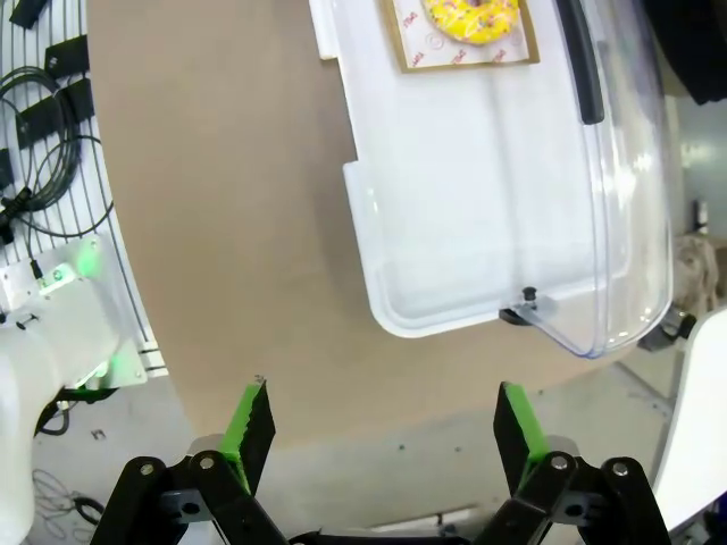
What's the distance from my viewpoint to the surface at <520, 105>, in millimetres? That's 370 mm.
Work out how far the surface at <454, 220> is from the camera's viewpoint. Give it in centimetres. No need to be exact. The camera is 40 cm from the surface at <454, 220>.
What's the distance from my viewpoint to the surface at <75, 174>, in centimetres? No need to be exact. 48 cm or so.
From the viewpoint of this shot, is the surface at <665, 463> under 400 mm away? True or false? false
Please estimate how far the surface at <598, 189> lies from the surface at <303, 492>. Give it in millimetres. The distance is about 1656 mm.
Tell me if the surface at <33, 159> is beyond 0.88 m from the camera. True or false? false
